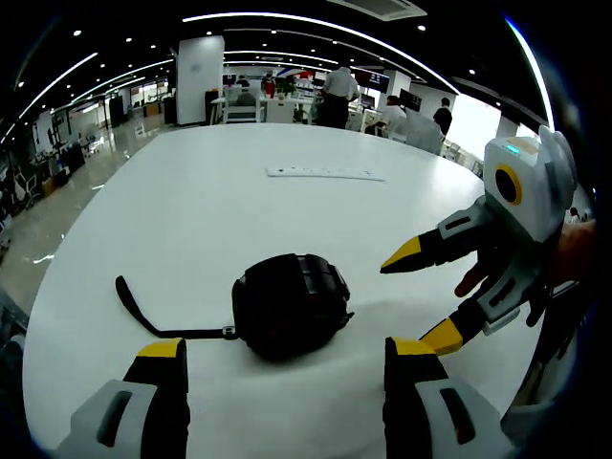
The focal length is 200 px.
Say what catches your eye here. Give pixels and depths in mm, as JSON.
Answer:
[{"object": "black tape measure", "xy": [290, 304], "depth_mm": 118}, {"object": "table", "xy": [239, 183], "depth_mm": 358}]

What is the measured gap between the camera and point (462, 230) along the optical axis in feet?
0.439

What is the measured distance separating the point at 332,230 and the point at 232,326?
7.34 inches

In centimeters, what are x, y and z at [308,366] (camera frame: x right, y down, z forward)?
(1.1, 10.9, 15.4)

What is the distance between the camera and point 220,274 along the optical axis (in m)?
0.212

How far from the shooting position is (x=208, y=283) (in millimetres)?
202

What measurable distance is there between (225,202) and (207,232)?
0.075 m

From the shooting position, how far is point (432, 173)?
24.82 inches

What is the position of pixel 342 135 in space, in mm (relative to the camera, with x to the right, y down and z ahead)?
(201, -453, 762)

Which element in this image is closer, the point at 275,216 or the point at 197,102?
the point at 275,216

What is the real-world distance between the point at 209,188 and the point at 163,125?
5.323 meters

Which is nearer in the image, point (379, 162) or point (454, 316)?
point (454, 316)

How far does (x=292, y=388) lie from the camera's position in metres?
0.138

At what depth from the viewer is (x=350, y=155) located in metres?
0.559

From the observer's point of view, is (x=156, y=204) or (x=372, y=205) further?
(x=372, y=205)

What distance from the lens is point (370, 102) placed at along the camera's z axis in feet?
10.652

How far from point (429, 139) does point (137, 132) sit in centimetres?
535.9

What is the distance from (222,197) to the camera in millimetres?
319
